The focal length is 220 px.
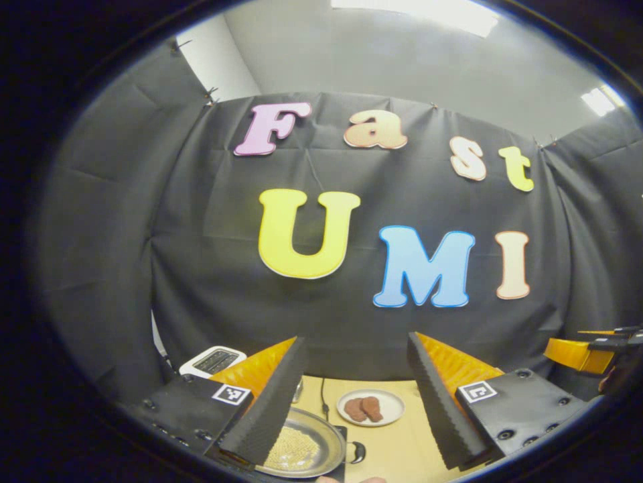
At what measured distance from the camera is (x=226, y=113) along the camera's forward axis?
890 millimetres

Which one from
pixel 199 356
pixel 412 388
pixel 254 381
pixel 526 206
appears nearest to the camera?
pixel 254 381

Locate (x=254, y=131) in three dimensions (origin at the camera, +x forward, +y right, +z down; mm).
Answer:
(854, -333, -579)

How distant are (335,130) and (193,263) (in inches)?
33.98

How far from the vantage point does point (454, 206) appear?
68.9 cm

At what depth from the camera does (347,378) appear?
2.197 feet

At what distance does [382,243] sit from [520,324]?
2.545 ft

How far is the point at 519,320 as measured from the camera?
560mm

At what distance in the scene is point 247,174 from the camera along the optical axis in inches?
31.63

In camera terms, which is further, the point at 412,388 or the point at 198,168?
the point at 198,168

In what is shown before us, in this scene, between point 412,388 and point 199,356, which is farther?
point 412,388

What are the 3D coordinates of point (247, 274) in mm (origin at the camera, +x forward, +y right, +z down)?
(748, -275, 136)

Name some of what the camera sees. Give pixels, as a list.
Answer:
- black cable (325, 408)
- shallow silver pot (302, 449)
- short dark handle (358, 453)
- wooden table (400, 450)
- plate (372, 408)

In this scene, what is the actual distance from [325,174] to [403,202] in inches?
12.47

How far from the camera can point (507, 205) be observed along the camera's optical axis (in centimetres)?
65.3

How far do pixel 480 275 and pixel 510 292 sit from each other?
0.196 meters

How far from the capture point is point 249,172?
80.4 centimetres

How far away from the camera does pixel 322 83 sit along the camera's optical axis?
129.6 cm
